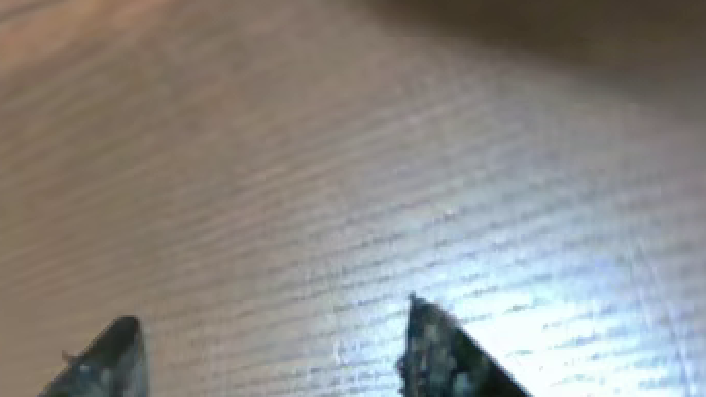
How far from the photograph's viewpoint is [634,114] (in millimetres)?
156

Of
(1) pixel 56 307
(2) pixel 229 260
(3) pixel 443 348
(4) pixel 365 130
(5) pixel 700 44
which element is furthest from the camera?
(1) pixel 56 307

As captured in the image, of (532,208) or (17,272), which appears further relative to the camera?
(17,272)

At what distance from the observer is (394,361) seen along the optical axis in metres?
0.186

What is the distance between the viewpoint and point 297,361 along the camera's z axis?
0.638ft

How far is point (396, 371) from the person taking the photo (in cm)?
18.6

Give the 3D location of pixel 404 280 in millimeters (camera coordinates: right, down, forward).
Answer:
(13, 21, 180)

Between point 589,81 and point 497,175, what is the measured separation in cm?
3.0

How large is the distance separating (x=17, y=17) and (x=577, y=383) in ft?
0.624

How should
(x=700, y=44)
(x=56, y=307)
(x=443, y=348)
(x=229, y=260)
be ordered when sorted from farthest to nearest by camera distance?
(x=56, y=307), (x=229, y=260), (x=700, y=44), (x=443, y=348)

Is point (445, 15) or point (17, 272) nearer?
point (445, 15)

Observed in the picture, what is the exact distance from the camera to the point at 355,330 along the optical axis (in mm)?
187

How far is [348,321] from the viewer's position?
187 millimetres

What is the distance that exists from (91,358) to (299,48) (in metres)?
0.112

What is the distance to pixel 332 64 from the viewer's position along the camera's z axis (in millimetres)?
171

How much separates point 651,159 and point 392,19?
0.217 feet

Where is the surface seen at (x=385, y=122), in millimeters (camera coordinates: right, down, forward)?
(8, -19, 171)

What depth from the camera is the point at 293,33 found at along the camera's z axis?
17.2 cm

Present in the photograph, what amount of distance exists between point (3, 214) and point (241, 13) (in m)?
0.113

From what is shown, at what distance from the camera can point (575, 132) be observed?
16.0 centimetres

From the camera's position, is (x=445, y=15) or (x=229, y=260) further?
(x=229, y=260)

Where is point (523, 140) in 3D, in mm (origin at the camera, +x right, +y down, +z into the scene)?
(39, -14, 163)

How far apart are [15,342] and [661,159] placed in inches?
8.16
